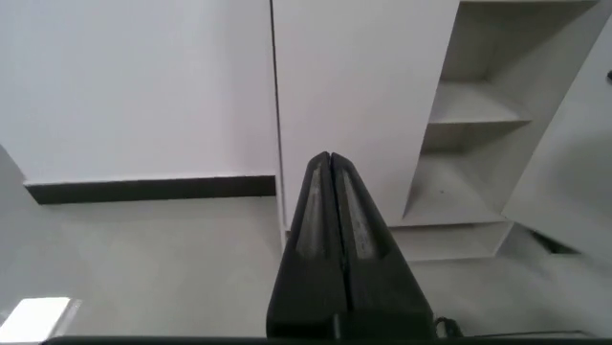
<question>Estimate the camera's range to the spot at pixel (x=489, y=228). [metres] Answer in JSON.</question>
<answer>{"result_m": 0.639}</answer>
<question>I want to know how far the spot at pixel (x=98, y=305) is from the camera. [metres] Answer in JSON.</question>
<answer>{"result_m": 0.561}</answer>
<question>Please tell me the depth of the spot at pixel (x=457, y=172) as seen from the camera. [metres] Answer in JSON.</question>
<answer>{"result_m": 0.668}</answer>
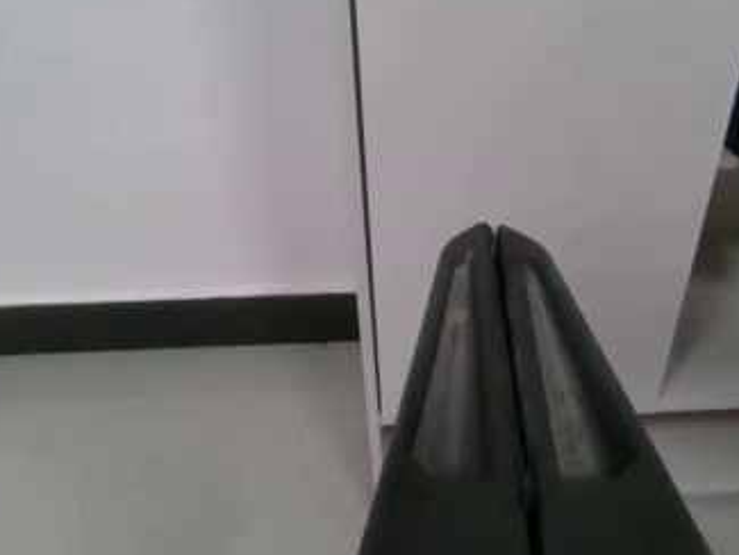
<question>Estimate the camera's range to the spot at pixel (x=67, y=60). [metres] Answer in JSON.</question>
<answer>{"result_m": 0.615}</answer>
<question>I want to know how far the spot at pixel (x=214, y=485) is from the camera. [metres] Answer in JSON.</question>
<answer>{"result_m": 0.639}</answer>
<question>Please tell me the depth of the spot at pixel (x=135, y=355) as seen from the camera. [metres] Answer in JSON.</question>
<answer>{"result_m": 0.749}</answer>
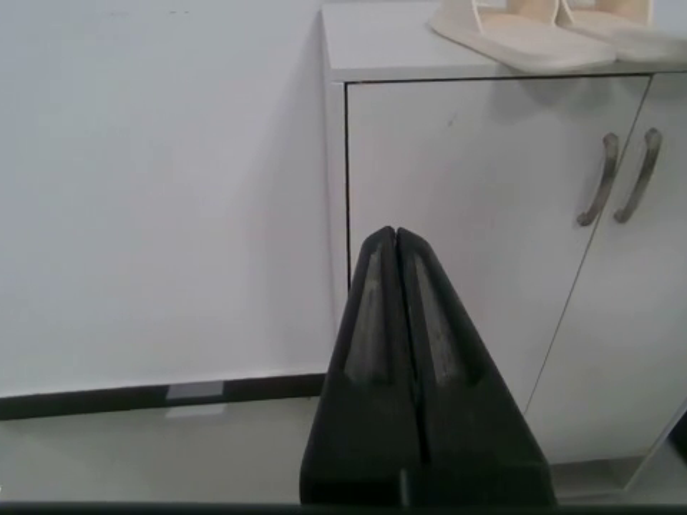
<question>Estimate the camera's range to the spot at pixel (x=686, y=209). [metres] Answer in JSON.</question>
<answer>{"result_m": 0.375}</answer>
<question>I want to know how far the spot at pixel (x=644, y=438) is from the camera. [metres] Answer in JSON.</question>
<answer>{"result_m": 0.621}</answer>
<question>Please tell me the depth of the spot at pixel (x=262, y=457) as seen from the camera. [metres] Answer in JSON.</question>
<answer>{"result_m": 0.714}</answer>
